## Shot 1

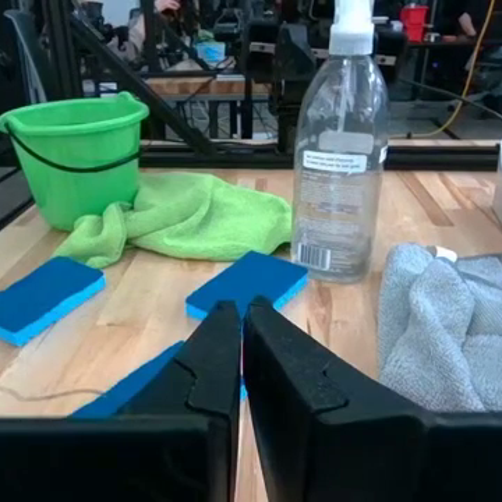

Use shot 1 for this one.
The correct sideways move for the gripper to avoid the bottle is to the left.
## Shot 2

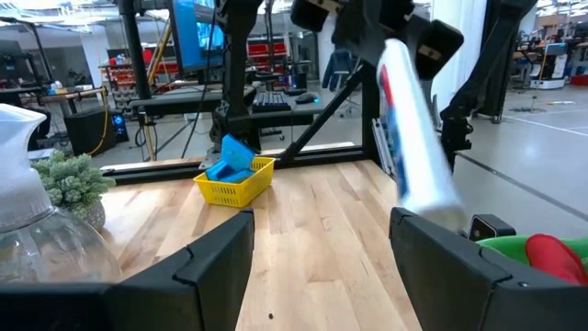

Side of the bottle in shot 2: left.
